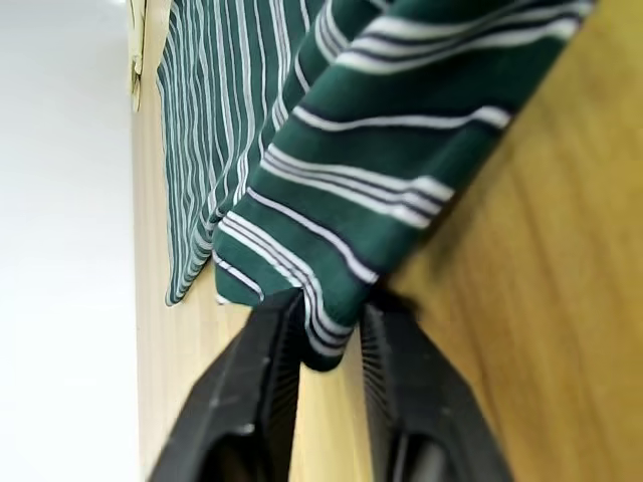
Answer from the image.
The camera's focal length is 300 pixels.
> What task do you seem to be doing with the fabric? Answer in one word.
Folding
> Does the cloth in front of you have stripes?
Yes, the green cloth has white and dark stripes.
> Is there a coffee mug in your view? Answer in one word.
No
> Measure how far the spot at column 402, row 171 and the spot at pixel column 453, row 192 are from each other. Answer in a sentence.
It comes to 1.7 cm.
